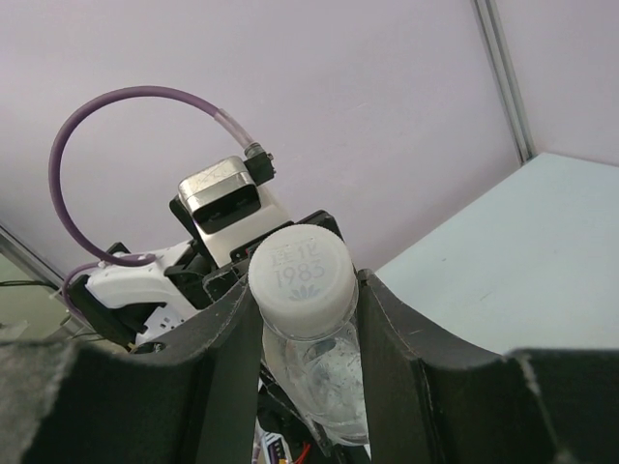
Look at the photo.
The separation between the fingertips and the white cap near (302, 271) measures 3.0 centimeters.
